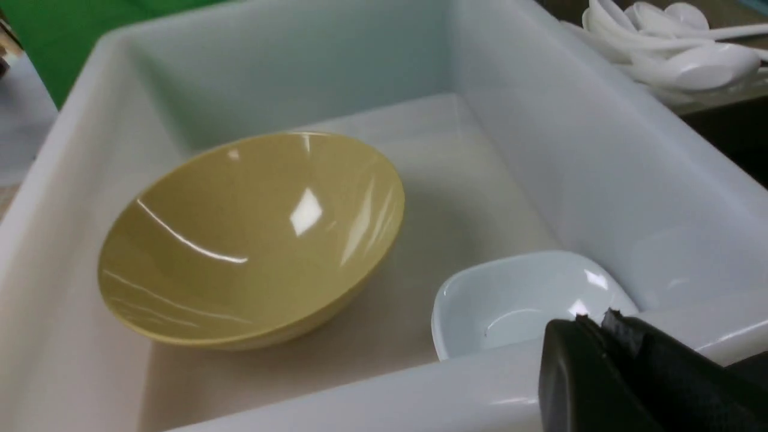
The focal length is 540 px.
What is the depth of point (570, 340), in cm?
10.4
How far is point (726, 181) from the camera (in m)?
0.27
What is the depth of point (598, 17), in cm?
55.2
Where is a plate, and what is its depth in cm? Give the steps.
Position in the image: (516, 300)
Edges: (431, 319), (618, 284)
Apparent size = √((618 − 431)² + (319 − 284)²) = 190 px
Real size ≈ 12.6 cm
Depth = focal length × real size / apparent size = 540 × 12.6 / 190 = 35.8 cm
